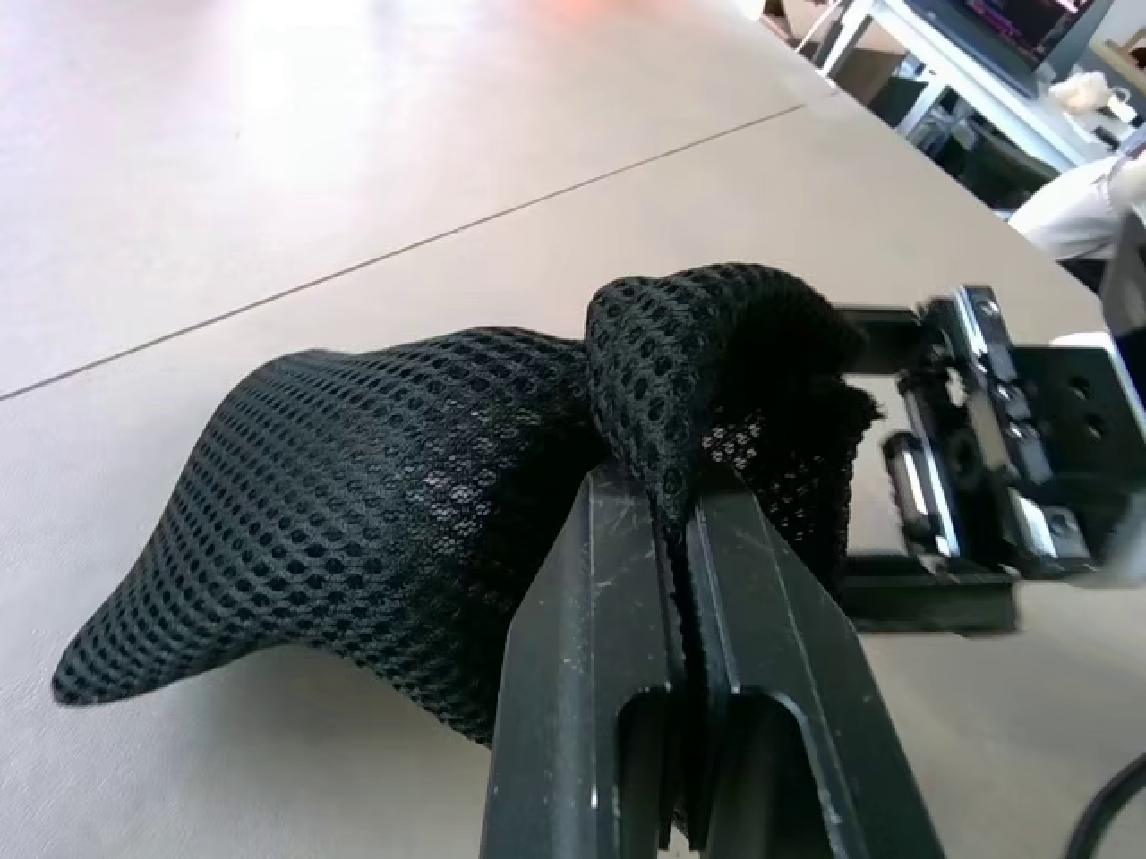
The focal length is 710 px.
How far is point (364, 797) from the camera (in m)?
0.137
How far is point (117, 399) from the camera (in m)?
0.166
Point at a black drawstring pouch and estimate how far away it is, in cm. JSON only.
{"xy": [396, 485], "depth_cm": 9.0}
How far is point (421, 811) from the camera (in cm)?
13.9
